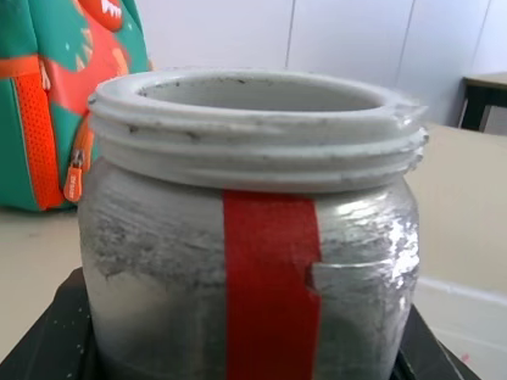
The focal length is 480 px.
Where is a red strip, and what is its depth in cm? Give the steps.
Position in the image: (273, 245)
Opposite edges: (228, 363), (313, 364)
Size in pixels = √((313 - 228)² + (364 - 363)²) = 85 px
True size ≈ 1.0 cm
Distance = focal length × true size / size in pixels = 480 × 1.0 / 85 = 5.6 cm
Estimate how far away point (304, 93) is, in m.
0.077
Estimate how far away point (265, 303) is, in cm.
5.5
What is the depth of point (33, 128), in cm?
35.8
